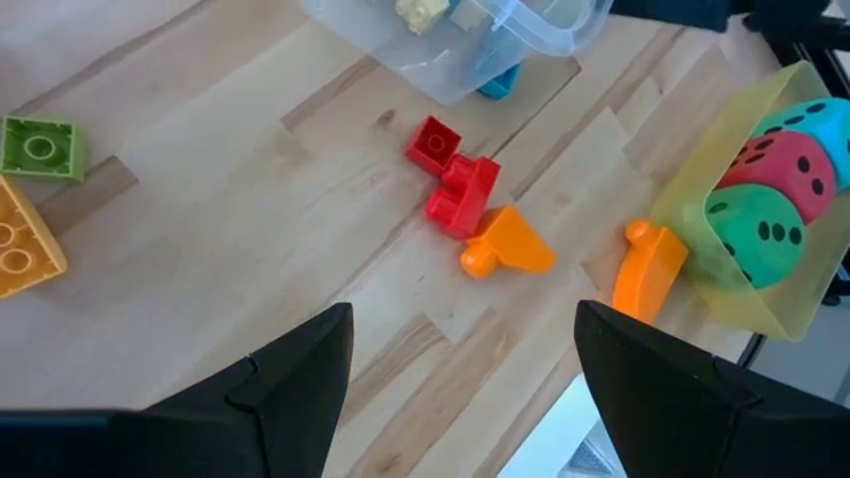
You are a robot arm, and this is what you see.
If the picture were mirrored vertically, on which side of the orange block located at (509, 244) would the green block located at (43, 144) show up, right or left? Left.
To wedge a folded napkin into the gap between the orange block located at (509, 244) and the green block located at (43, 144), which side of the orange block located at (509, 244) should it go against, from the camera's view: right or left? Left.
